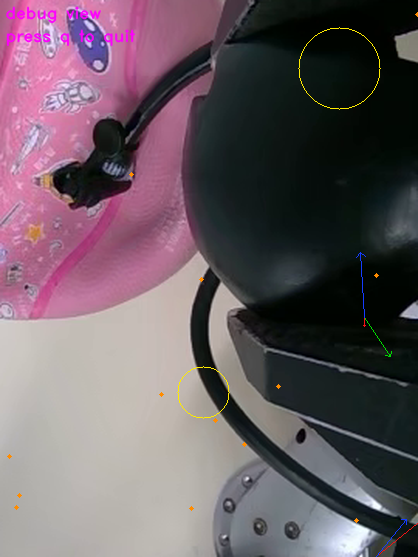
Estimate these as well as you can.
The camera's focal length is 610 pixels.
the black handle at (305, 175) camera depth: 7 cm.
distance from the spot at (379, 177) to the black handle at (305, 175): 1 cm.
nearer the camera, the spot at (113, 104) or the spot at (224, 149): The spot at (224, 149).
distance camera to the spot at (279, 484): 23 cm.
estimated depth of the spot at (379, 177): 7 cm.
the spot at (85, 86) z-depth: 23 cm.
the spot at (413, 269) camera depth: 7 cm.
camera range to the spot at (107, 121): 23 cm.
